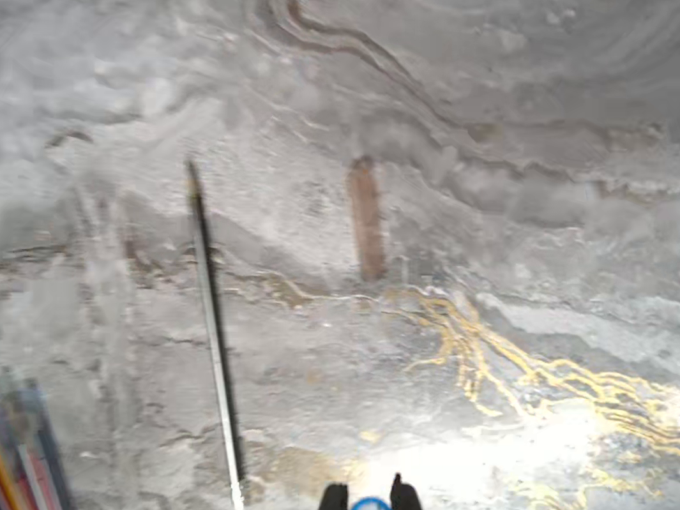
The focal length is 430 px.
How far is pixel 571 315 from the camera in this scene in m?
0.165

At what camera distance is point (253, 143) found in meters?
0.220

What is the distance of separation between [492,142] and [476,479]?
0.465 feet

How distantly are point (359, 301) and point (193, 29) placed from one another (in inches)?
6.00

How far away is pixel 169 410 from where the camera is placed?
0.872ft

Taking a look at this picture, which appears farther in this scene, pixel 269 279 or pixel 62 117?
pixel 62 117

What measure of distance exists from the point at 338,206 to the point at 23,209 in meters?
0.222

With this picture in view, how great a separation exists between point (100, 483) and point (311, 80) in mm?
281

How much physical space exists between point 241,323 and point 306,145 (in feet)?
0.312

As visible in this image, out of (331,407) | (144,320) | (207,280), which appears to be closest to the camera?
(331,407)

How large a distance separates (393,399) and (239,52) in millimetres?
174

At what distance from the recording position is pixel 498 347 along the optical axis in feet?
0.589

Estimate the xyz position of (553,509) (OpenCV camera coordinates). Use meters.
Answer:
(0.095, 0.104, 0.177)

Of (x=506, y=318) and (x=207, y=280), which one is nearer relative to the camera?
(x=506, y=318)

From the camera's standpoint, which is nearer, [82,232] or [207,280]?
[207,280]

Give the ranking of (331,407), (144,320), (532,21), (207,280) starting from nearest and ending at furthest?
(532,21)
(331,407)
(207,280)
(144,320)

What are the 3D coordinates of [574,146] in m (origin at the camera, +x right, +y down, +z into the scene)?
(0.092, -0.039, 0.159)

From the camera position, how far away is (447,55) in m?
0.176

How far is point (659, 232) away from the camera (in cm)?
15.0

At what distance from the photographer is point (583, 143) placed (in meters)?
0.158

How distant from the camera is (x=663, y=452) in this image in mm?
157

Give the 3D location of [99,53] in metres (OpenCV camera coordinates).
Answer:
(-0.131, -0.104, 0.255)

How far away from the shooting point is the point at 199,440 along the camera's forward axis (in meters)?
0.259
